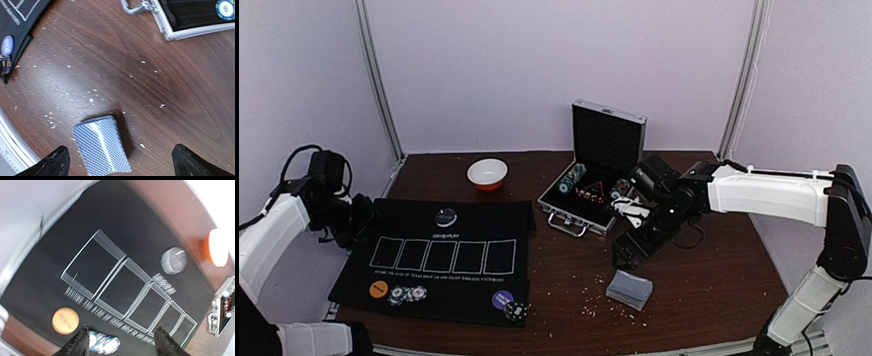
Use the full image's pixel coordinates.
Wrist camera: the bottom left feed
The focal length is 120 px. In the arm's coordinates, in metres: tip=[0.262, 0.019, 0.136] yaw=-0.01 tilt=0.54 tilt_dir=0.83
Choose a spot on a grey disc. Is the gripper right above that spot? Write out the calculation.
Grey disc: pixel (173, 260)
Spot straight below the gripper: (95, 298)
Offset right in the image ~ 0.178 m
Offset up in the image ~ 0.072 m
Image right, in the arm's axes = (cos(yaw), sin(yaw)) = (cos(-0.01), sin(-0.01)) = (1.000, -0.010)
Image up, in the arm's axes = (-sin(yaw), cos(yaw)) = (0.010, 1.000)
Move = offset right * image right + offset up * image up = 0.178 * (1.000, -0.010) + 0.072 * (0.010, 1.000) = (0.179, 0.070) m
Target = tip + move = (0.262, 0.019) + (0.179, 0.070) = (0.441, 0.089) m
Length of the move = sqrt(0.179**2 + 0.070**2) = 0.192 m
Lined up (within 0.02 m)? 0.192 >= 0.02, so no
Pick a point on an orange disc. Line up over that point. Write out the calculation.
Orange disc: pixel (65, 320)
Spot straight below the gripper: (95, 298)
Offset right in the image ~ -0.059 m
Offset up in the image ~ -0.039 m
Image right, in the arm's axes = (cos(yaw), sin(yaw)) = (cos(-0.01), sin(-0.01)) = (1.000, -0.010)
Image up, in the arm's axes = (-sin(yaw), cos(yaw)) = (0.010, 1.000)
Move = offset right * image right + offset up * image up = -0.059 * (1.000, -0.010) + (-0.039) * (0.010, 1.000) = (-0.059, -0.038) m
Target = tip + move = (0.262, 0.019) + (-0.059, -0.038) = (0.203, -0.019) m
Length of the move = sqrt((-0.059)**2 + (-0.038)**2) = 0.070 m
Already lined up (within 0.02 m)? 0.070 >= 0.02, so no
